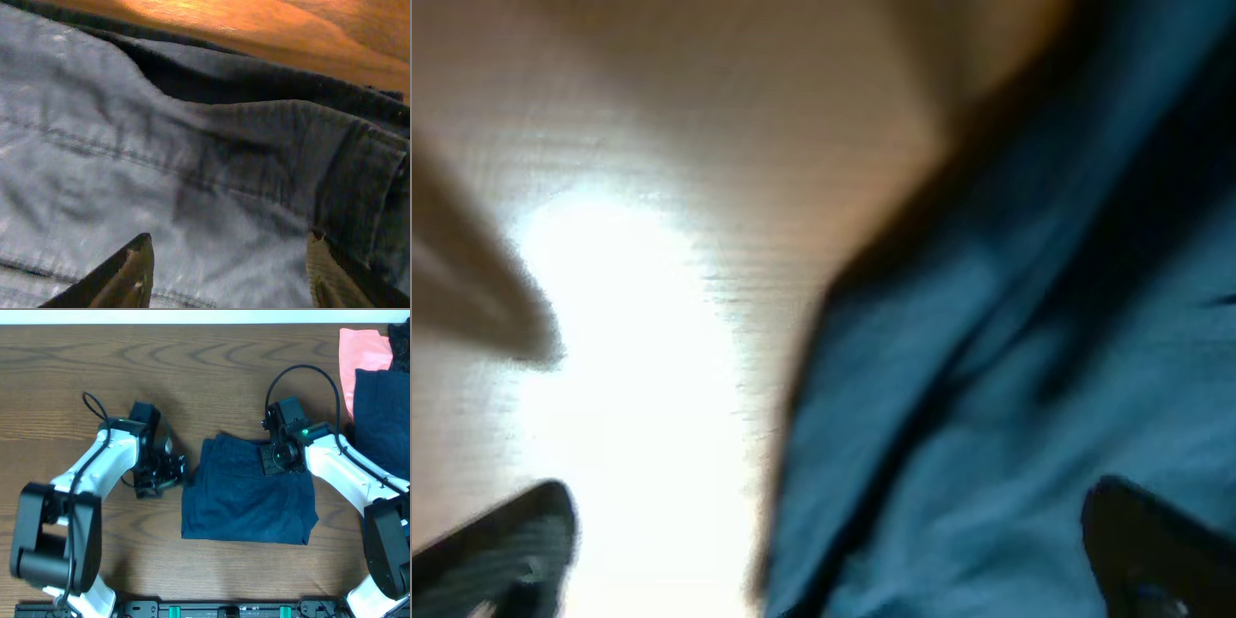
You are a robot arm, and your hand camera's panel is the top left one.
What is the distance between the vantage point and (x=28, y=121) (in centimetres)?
12.0

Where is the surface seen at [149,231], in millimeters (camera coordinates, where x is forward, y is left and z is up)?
(119, 23, -33)

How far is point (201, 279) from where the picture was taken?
0.118 metres

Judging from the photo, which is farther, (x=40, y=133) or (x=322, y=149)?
(x=40, y=133)

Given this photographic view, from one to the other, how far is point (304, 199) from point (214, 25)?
7.8 centimetres

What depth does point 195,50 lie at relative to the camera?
0.107m

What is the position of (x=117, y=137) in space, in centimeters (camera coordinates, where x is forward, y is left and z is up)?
(11.4, 3.5, 0.7)

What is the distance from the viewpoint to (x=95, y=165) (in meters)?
0.119

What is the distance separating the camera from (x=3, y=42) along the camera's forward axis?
0.379 feet

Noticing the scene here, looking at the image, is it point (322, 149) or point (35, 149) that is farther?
point (35, 149)

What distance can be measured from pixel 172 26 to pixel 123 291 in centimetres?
9.8

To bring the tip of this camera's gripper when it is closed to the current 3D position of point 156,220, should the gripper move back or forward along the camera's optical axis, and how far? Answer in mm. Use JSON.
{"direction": "forward", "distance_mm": 23}

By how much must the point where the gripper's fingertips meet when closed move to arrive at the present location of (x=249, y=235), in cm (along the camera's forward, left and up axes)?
(1.5, -1.0, 0.2)

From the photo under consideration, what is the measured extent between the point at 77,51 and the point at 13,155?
0.053 metres

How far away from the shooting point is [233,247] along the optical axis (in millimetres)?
112

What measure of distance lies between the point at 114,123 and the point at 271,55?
6.9cm

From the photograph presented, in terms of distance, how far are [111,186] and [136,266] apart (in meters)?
0.047

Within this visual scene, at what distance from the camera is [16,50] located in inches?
4.54

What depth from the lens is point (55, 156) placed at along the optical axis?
0.400 feet

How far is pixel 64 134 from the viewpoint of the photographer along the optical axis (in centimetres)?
11.8

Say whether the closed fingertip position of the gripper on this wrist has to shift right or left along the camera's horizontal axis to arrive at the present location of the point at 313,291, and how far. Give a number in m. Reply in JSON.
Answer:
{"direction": "right", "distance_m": 0.027}

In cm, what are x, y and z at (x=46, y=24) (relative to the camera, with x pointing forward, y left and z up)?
(11.3, 6.2, 5.1)

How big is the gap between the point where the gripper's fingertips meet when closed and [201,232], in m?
0.022

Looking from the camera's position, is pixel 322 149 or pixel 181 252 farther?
pixel 181 252

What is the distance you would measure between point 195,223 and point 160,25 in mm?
83
